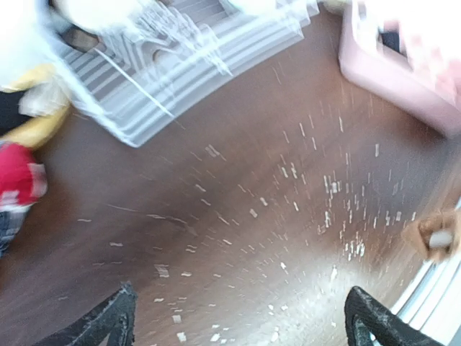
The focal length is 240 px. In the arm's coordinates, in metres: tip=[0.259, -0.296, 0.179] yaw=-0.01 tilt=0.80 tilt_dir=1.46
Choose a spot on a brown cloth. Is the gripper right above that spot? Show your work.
Brown cloth: pixel (416, 233)
Where the gripper would land: (226, 281)
Gap right in the picture ≈ 0.157 m
Gap up in the picture ≈ 0.031 m
Picture right, in the arm's axes = (cos(yaw), sin(yaw)) = (cos(-0.01), sin(-0.01)) = (1.000, -0.010)
Picture up, in the arm's axes = (-sin(yaw), cos(yaw)) = (0.010, 1.000)
Move = gap right × picture right + gap up × picture up = 0.157 × (1.000, -0.010) + 0.031 × (0.010, 1.000) = (0.157, 0.029) m
New position = tip + move = (0.259, -0.296) + (0.157, 0.029) = (0.416, -0.267) m
Distance to move = √(0.157² + 0.029²) = 0.160 m
Lined up (within 0.02 m)? 0.160 ≥ 0.02, so no
